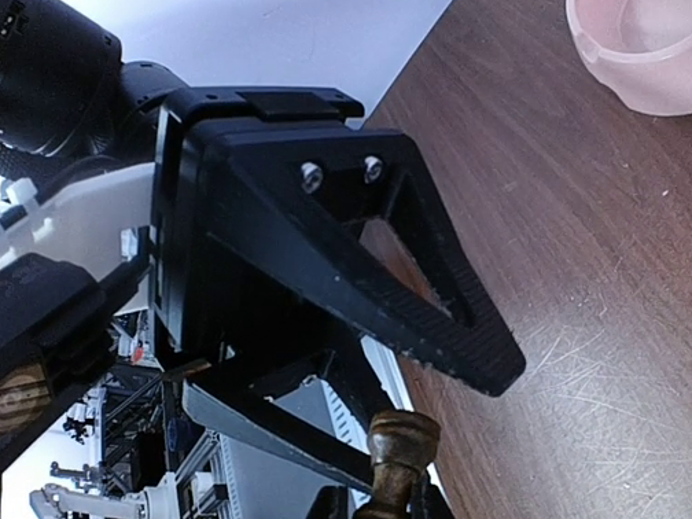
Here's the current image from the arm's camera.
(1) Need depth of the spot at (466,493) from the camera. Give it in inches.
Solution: Around 13.6 in.
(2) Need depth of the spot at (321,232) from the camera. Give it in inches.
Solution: Around 3.7 in.
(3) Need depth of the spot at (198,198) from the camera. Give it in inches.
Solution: Around 4.0 in.
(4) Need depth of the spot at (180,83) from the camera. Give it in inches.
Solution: Around 7.0 in.
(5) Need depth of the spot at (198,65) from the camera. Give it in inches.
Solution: Around 22.0 in.
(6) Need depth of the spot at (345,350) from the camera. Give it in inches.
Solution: Around 6.4 in.
